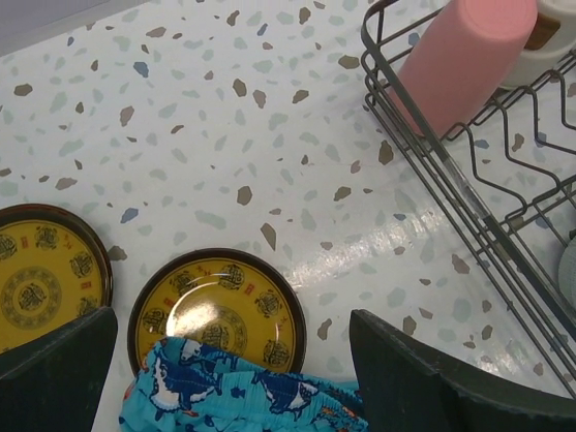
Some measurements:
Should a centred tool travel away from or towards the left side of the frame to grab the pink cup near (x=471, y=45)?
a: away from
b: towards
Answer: a
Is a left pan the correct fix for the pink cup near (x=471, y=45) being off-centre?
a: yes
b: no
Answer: b
